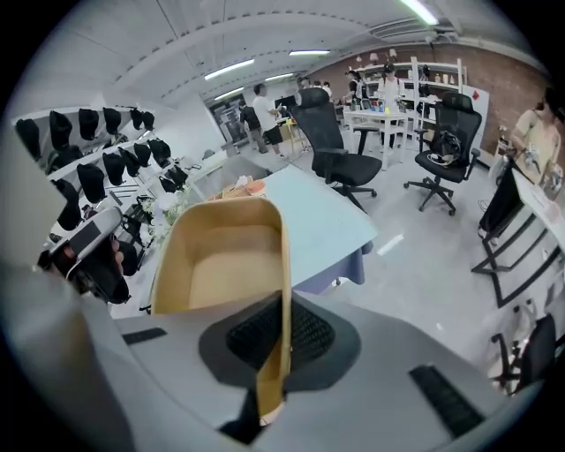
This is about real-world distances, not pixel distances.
For the log: distance between the spot at (196, 145) and the spot at (217, 150)? 0.860 metres
How far do you reckon the spot at (315, 102) is from the spot at (403, 244)? 1.449 metres
Which is closest to the camera between the spot at (315, 102) and the spot at (196, 145)? the spot at (315, 102)
the depth at the spot at (248, 169)? 1.172 metres
